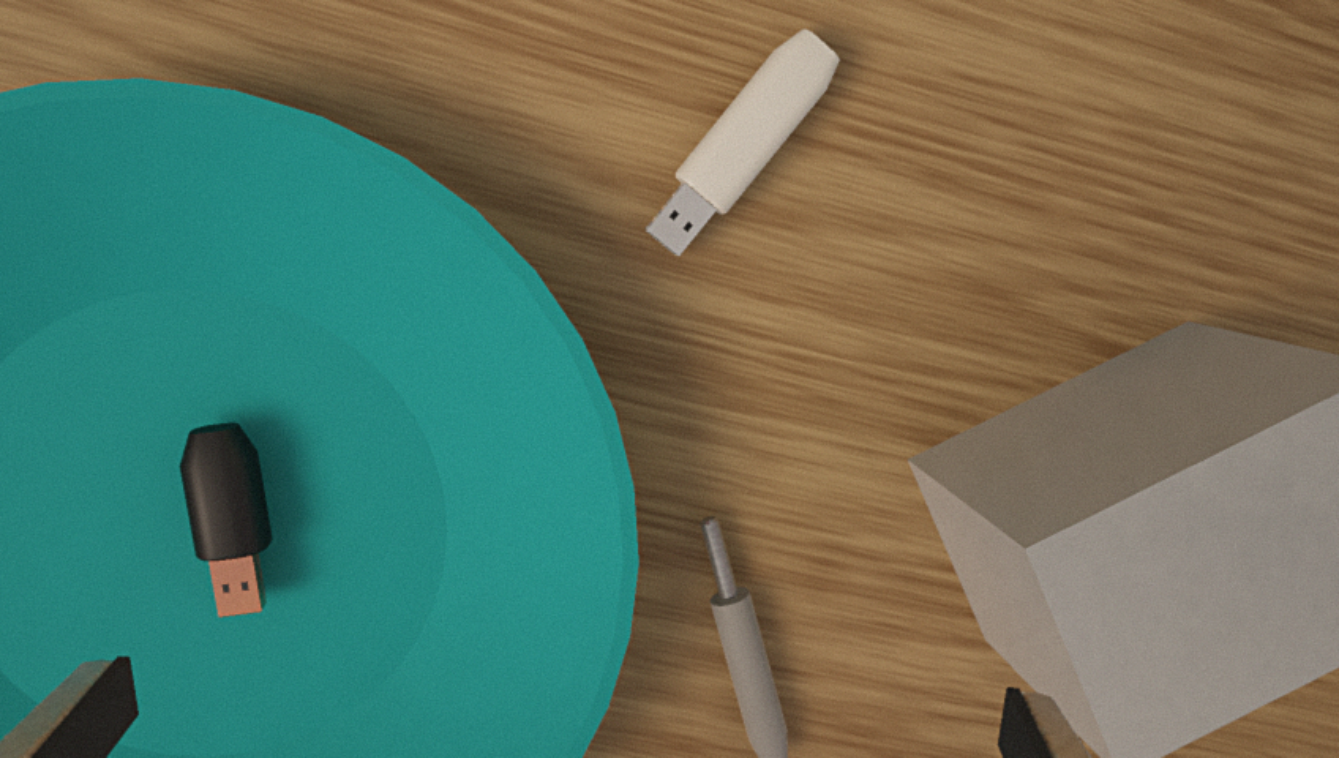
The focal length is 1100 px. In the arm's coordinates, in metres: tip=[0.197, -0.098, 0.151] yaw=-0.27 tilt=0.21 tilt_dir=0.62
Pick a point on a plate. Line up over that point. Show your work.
Plate: at (354, 414)
Spot straight below the gripper: (551, 458)
Gap right in the picture ≈ -0.038 m
Gap up in the picture ≈ 0.006 m
Picture right, in the arm's axes = (cos(yaw), sin(yaw)) = (cos(-0.27), sin(-0.27)) = (0.964, -0.267)
Picture up, in the arm's axes = (-sin(yaw), cos(yaw)) = (0.267, 0.964)
Move = gap right · picture right + gap up · picture up = -0.038 · (0.964, -0.267) + 0.006 · (0.267, 0.964) = (-0.035, 0.016) m
Target = tip + move = (0.197, -0.098) + (-0.035, 0.016) = (0.162, -0.082) m
Distance to move = √((-0.035)² + 0.016²) = 0.038 m
Already lined up (within 0.02 m)? 0.038 ≥ 0.02, so no
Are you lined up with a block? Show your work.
Block: at (1155, 534)
Spot straight below the gripper: (551, 458)
Gap right in the picture ≈ 0.099 m
Gap up in the picture ≈ -0.003 m
Picture right, in the arm's axes = (cos(yaw), sin(yaw)) = (cos(-0.27), sin(-0.27)) = (0.964, -0.267)
Picture up, in the arm's axes = (-sin(yaw), cos(yaw)) = (0.267, 0.964)
Move = gap right · picture right + gap up · picture up = 0.099 · (0.964, -0.267) + (-0.003) · (0.267, 0.964) = (0.095, -0.029) m
Target = tip + move = (0.197, -0.098) + (0.095, -0.029) = (0.292, -0.127) m
Distance to move = √(0.095² + (-0.029)²) = 0.099 m
Lined up (within 0.02 m)? 0.099 ≥ 0.02, so no
